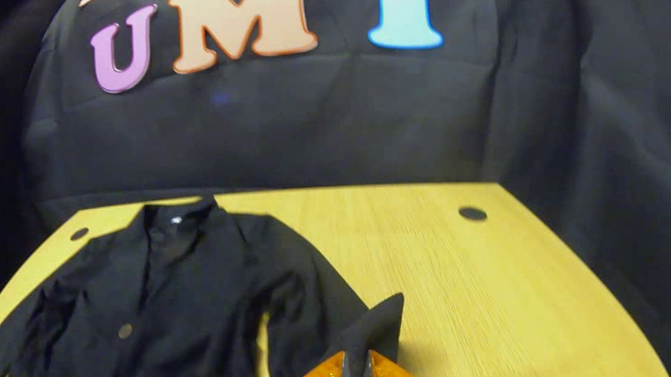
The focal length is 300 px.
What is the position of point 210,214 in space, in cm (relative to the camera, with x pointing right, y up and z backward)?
(-21.0, -4.1, -47.4)

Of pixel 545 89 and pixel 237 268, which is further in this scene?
pixel 545 89

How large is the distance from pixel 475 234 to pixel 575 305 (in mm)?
197

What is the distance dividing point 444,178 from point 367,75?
1.064 feet

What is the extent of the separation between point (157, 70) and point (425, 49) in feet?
2.138

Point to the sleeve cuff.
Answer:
[375, 319]

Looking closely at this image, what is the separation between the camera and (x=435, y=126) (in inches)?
25.49

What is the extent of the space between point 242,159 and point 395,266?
524 millimetres

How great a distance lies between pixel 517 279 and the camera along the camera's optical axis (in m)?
0.309

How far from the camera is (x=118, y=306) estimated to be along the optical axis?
10.50 inches

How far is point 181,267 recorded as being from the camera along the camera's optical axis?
0.343 metres

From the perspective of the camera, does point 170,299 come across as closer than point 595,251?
Yes

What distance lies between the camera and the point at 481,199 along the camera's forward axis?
539mm

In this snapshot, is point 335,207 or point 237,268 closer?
point 237,268

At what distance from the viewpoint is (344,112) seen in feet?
2.172

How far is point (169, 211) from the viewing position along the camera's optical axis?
0.515 m

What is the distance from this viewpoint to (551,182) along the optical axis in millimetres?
666

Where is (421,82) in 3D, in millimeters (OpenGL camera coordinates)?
(182, 279, -616)

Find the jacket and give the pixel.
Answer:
(164, 326)
